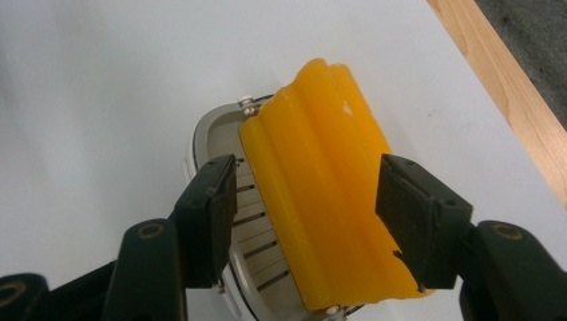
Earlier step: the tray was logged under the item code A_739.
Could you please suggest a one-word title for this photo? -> Grasping
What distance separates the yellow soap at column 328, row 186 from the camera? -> Maybe 14.4 centimeters.
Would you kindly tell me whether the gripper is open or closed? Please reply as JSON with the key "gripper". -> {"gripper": "open"}
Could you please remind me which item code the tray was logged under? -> Item code A_739
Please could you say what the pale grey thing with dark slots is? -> It is a slatted tray that looks like a soap dish.
